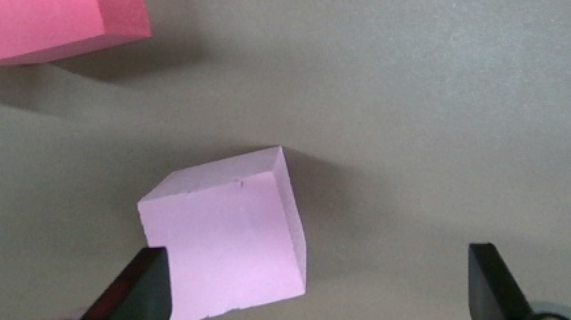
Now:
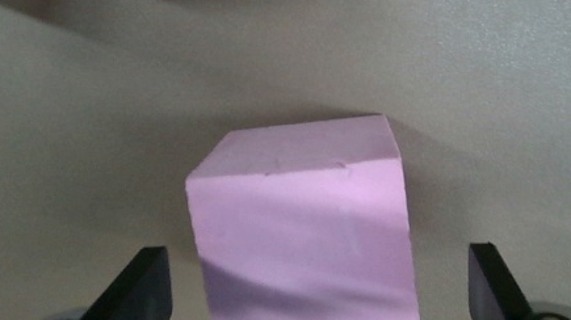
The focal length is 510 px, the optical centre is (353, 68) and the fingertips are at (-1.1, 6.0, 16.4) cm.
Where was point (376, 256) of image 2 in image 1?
[265, 237]
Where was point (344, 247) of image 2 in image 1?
[244, 233]
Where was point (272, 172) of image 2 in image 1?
[192, 190]
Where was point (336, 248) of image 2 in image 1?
[240, 235]
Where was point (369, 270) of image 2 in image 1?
[262, 247]
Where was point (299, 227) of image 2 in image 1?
[214, 224]
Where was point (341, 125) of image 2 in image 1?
[247, 156]
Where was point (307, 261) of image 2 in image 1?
[222, 246]
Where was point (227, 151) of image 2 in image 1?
[167, 183]
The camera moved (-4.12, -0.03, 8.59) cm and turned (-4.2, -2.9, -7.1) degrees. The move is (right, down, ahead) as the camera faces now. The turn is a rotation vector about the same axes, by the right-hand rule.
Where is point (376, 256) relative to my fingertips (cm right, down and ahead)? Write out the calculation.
Same point in image 1: (265, 237)
Lens distortion: small
Corrected for the turn = (265, 237) rotated by (4.2, 2.9, 7.1) degrees = (276, 185)
Disparity in x = 276 − 376 = -100 px
Pixels from centre = 276 − 353 = -77 px
Depth = (focal length × move right − pixels from centre × move ahead) ÷ disparity = (510 × (-4.12) − (-77) × 8.59) ÷ (-100) = (-2101.2 − (-661.43)) ÷ (-100) = -1439.77 ÷ (-100) = 14.4 cm
Right of the camera = (x − centre x) × depth ÷ focal length = (376 − 353) × 14.4 ÷ 510 = 0.6 cm
Down from the camera = (y − centre y) × depth ÷ focal length = (256 − 68) × 14.4 ÷ 510 = 5.3 cm
Offset = (right, down, depth) − fingertips = (0.6, 5.3, 14.4) − (-1.1, 6.0, 16.4) = (1.7, -0.7, -2.0) cm
Would the fingertips close on that exact spot? yes
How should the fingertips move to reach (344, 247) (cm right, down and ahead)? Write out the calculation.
Same point in image 1: (244, 233)
Lens distortion: small
Corrected for the turn = (244, 233) rotated by (4.2, 2.9, 7.1) degrees = (256, 179)
Disparity in x = 256 − 344 = -88 px
Pixels from centre = 256 − 353 = -97 px
Depth = (focal length × move right − pixels from centre × move ahead) ÷ disparity = (510 × (-4.12) − (-97) × 8.59) ÷ (-88) = (-2101.2 − (-833.23)) ÷ (-88) = -1267.97 ÷ (-88) = 14.4 cm
Right of the camera = (x − centre x) × depth ÷ focal length = (344 − 353) × 14.4 ÷ 510 = -0.3 cm
Down from the camera = (y − centre y) × depth ÷ focal length = (247 − 68) × 14.4 ÷ 510 = 5.1 cm
Offset = (right, down, depth) − fingertips = (-0.3, 5.1, 14.4) − (-1.1, 6.0, 16.4) = (0.8, -0.9, -2.0) cm
Would the fingertips close on that exact spot? maybe
